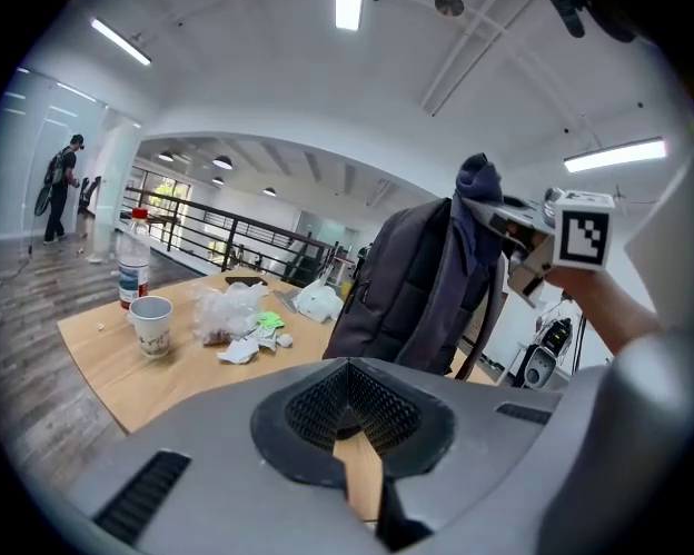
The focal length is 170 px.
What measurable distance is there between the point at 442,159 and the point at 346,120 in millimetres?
1439

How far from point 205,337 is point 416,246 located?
16.93 inches

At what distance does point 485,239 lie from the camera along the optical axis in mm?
194

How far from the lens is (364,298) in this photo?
30.7 centimetres

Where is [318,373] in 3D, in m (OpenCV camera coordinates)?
(-0.016, 0.053, 0.085)

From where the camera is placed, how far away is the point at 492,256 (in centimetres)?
20.5

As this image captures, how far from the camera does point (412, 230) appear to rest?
24.4 cm

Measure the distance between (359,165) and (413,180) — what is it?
0.748 metres

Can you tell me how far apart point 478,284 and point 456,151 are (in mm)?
2843

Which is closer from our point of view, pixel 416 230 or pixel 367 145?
pixel 416 230

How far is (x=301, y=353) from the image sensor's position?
382mm

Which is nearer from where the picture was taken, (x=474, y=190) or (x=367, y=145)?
(x=474, y=190)

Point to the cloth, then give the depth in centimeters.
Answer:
(476, 191), 16.7 centimeters

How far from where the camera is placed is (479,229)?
194 mm

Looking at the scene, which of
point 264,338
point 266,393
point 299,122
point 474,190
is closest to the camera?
point 266,393

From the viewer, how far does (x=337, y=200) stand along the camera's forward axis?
516.8 centimetres

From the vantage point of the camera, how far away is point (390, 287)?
0.853 ft

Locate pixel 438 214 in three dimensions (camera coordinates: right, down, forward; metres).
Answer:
(0.136, -0.094, 0.224)
